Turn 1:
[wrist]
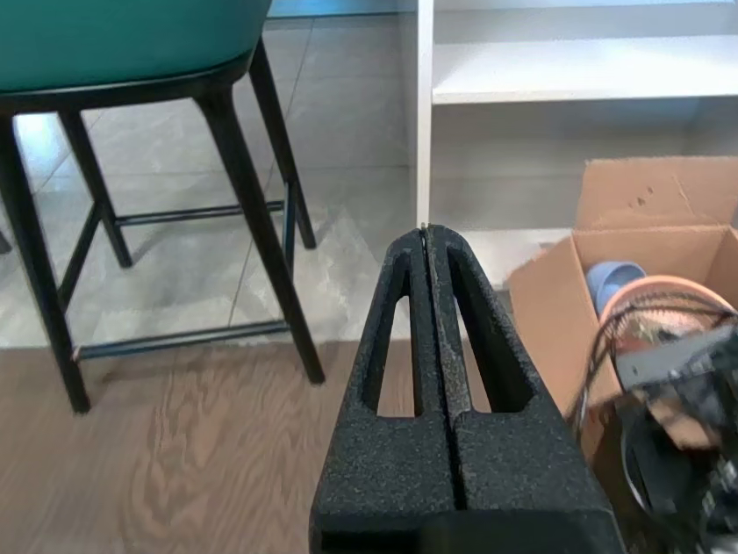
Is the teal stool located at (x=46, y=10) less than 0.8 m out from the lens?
Yes.
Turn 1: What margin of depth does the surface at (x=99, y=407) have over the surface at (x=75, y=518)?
0.14 m.
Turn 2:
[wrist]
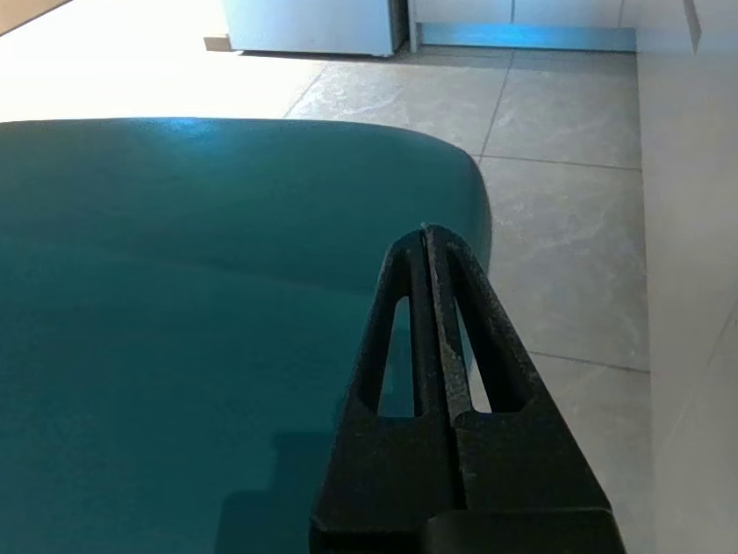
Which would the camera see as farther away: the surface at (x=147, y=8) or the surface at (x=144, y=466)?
The surface at (x=147, y=8).
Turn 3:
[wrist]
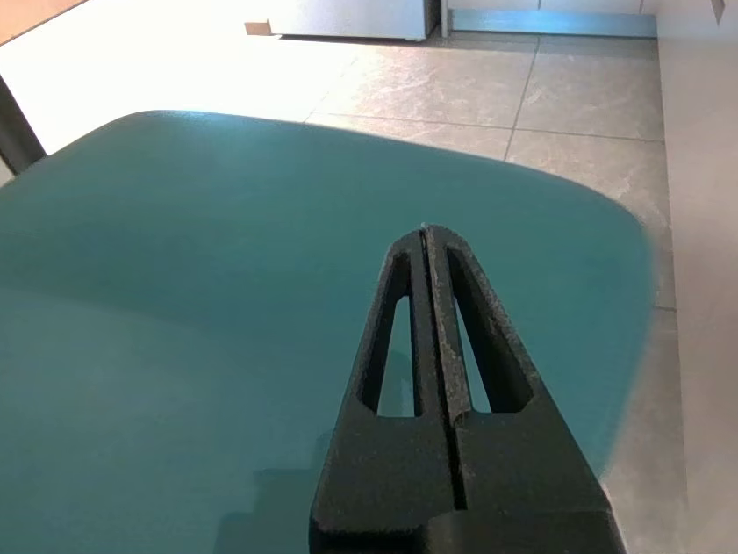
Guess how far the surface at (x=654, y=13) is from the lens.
1.75 m.
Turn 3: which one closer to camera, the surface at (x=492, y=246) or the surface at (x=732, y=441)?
The surface at (x=492, y=246).
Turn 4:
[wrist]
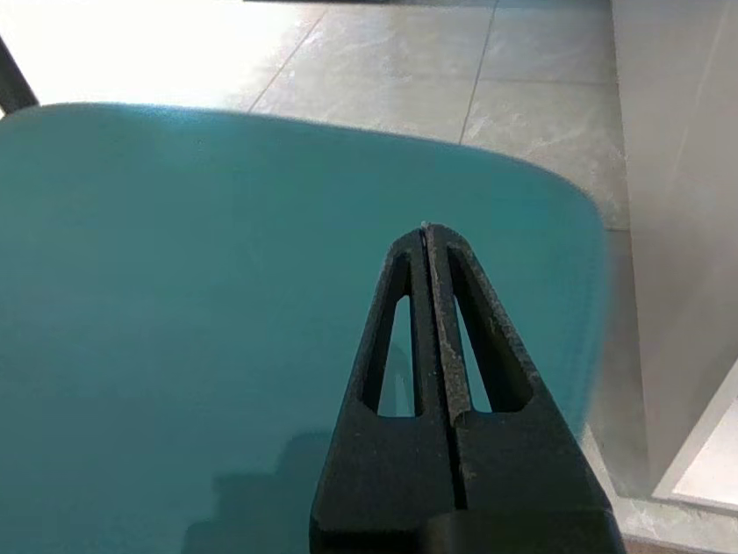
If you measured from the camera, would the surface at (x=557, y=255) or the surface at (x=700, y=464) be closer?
The surface at (x=557, y=255).
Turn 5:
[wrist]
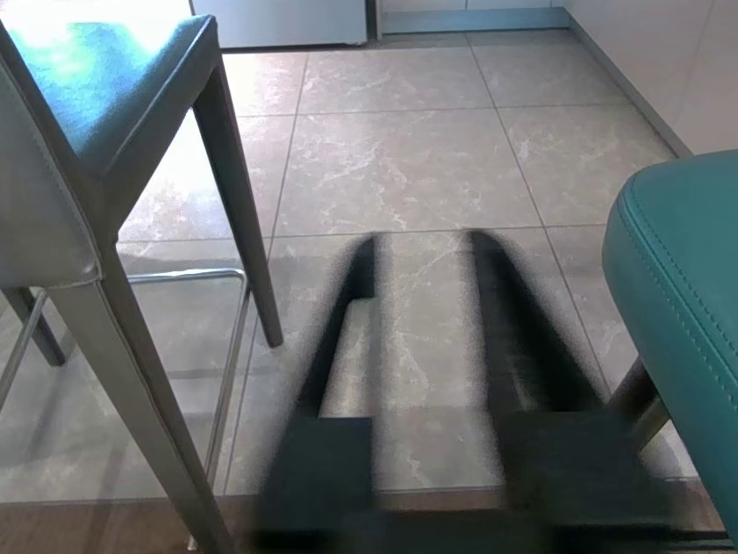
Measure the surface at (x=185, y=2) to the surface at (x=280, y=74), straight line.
0.48 m.
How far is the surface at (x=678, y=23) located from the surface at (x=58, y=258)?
1.45 m.
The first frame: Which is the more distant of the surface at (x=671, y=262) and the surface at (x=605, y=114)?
The surface at (x=605, y=114).
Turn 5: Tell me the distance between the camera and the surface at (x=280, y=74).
1.95 m.
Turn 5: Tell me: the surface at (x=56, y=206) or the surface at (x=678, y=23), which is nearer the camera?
The surface at (x=56, y=206).
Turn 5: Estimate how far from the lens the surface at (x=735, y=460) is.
0.21 m.
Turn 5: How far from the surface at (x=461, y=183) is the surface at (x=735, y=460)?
1.24 m.
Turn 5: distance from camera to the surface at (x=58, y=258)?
0.36 m.
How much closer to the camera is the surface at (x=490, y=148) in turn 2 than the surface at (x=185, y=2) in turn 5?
0.60 m.
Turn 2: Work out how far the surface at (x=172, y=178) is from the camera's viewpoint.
0.31 m.
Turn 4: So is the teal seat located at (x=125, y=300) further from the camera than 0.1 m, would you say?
Yes.
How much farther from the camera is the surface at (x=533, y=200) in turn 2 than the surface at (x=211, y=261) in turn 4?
1.00 m.
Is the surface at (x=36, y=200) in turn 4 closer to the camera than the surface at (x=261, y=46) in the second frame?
Yes.
